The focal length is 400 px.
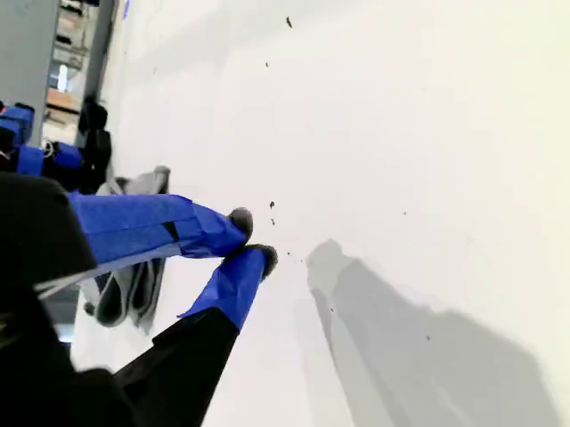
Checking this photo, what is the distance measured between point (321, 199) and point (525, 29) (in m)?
0.083

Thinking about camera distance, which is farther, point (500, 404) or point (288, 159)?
point (288, 159)

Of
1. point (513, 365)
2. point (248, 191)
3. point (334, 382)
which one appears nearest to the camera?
point (513, 365)

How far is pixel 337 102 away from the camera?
0.512ft

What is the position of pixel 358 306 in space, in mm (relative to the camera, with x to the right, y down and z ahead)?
(23, 31, 133)

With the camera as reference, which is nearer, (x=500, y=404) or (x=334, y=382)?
(x=500, y=404)

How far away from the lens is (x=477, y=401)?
97 millimetres

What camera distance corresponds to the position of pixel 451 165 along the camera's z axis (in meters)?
0.113

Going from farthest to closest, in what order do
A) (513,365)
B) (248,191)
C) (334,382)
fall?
1. (248,191)
2. (334,382)
3. (513,365)

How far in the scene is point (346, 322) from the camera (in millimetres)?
137

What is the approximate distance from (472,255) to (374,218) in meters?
0.036

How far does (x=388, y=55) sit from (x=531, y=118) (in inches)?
2.22

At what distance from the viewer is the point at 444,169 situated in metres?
0.114

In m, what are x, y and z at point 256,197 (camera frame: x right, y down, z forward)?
(-0.015, -0.008, 0.193)

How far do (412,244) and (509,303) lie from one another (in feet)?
0.103

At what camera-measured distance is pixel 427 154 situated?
0.120 meters

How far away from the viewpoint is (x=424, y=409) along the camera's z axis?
0.355 ft

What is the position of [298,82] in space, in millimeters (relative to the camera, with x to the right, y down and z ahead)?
(5, -58, 178)

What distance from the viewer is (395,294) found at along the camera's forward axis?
0.401 ft

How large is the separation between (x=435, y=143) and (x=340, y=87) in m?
0.052

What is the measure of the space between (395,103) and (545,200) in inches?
2.26

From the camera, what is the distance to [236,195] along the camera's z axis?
210 millimetres

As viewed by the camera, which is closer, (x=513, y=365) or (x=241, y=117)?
(x=513, y=365)
